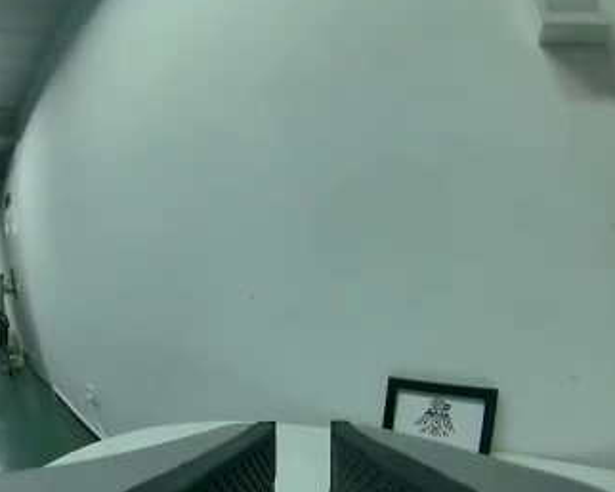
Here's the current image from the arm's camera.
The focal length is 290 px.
Q1. Checking: how far is pixel (312, 311) from my camera right now, in mm? Reply in plain English.
A1. The camera is 458mm from pixel (312, 311).

Q2. How far from the camera would you say pixel (554, 189) is, in mm? Reply in plain English.
A2. 281mm from the camera.

Q3. Find the difference in distance from the camera, pixel (232, 50) versus pixel (545, 176). Give it in mm. Reply in plain English.
A3. Depth difference is 222mm.

Q4. nearer the camera? pixel (312, 124) or pixel (449, 269)
Reply in plain English.
A4. It's pixel (449, 269).

